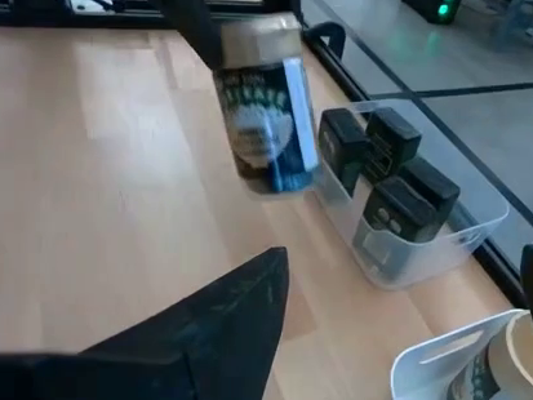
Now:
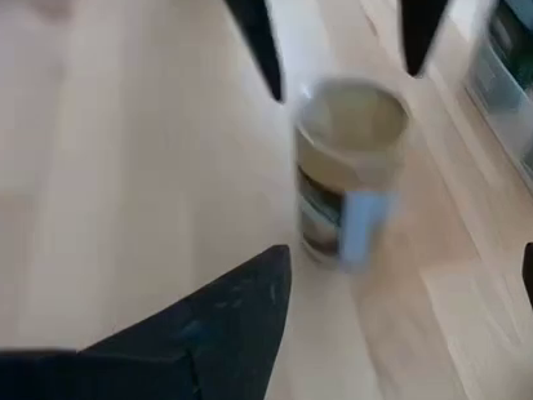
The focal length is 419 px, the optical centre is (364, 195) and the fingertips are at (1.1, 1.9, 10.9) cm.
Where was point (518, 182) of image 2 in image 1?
[350, 261]
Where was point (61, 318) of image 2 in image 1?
out of view
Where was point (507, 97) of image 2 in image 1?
[338, 194]
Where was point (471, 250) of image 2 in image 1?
[312, 322]
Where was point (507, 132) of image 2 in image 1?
[341, 221]
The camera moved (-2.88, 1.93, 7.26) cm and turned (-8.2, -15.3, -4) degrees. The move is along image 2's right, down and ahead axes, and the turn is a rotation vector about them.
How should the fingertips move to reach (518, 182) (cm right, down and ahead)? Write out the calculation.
Same point in image 1: (350, 261)
Lens distortion: small
Without the rotation = (350, 261) rotated by (8.2, 15.3, 4) degrees = (461, 204)
Disparity in x = 461 - 518 = -57 px
Pixels from centre = 461 - 364 = 97 px
Depth = (focal length * move right - pixels from centre * move ahead) / disparity = (419 * (-2.88) - 97 * 7.26) / (-57) = (-1206.72 - 704.22) / (-57) = -1910.94 / (-57) = 33.5 cm
Right of the camera = (x - centre x) * depth / focal length = (518 - 364) * 33.5 / 419 = 12.3 cm
Down from the camera = (y - centre y) * depth / focal length = (182 - 195) * 33.5 / 419 = -1.0 cm
From the fingertips = (right, down, depth) - fingertips = (12.3, -1.0, 33.5) - (1.1, 1.9, 10.9) = (11.2, -2.9, 22.6) cm
Would closing now pinch that exact spot? no
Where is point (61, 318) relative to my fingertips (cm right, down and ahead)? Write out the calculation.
Same point in image 1: out of view, so can't triangulate
Depth: about 24.0 cm
Right of the camera: about -17.6 cm
Down from the camera: about 7.1 cm
From the fingertips = (right, down, depth) - fingertips = (-17.6, 7.1, 24.0) - (1.1, 1.9, 10.9) = (-18.7, 5.2, 13.1) cm
Would closing now pinch that exact spot? no
